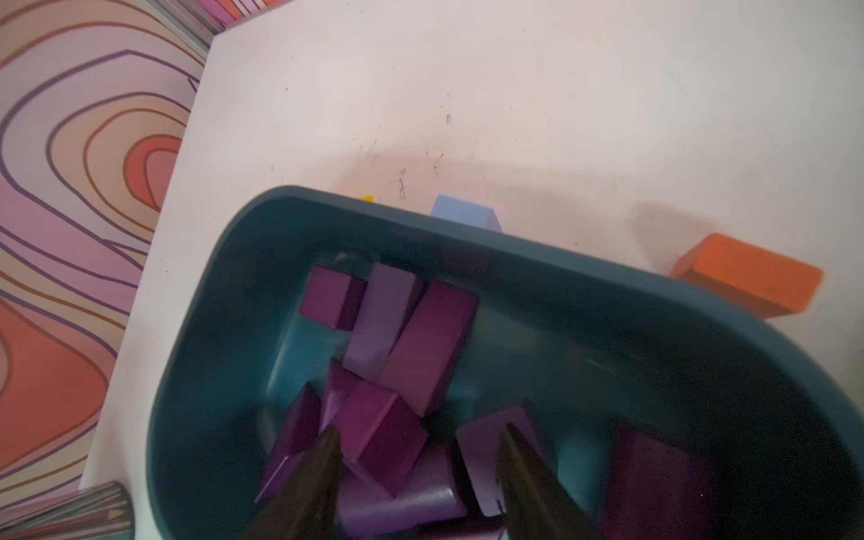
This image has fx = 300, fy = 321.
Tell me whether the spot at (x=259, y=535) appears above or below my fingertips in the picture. Below
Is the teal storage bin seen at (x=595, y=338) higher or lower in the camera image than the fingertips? Higher
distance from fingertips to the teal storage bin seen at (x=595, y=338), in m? About 0.093 meters
